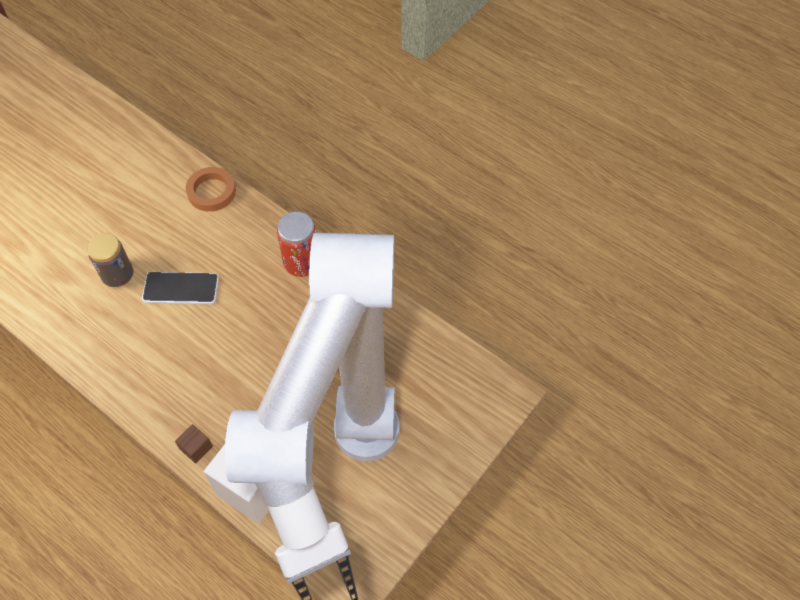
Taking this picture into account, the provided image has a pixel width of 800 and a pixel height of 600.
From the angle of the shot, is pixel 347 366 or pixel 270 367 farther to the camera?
pixel 270 367

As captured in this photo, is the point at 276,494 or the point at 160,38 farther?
the point at 160,38

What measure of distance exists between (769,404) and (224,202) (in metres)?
1.68

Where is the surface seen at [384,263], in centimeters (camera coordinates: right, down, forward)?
(-2.0, -4.7, 113.6)

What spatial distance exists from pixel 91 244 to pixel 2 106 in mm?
603

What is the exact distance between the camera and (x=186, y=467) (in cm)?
171.5

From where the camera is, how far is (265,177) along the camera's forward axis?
2.99 metres

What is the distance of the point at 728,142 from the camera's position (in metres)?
3.08

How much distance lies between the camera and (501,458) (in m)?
2.50

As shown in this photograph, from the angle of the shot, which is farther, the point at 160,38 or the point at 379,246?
the point at 160,38

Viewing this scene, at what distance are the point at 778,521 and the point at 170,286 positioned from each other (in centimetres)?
173.2

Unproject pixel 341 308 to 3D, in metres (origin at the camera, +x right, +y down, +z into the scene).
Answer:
(-0.077, 0.011, 1.153)

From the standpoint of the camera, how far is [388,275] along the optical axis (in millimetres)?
1135

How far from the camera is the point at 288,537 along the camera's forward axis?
1.21m

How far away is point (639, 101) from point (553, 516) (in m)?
1.58

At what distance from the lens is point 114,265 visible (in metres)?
1.85

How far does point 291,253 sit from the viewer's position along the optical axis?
1851mm
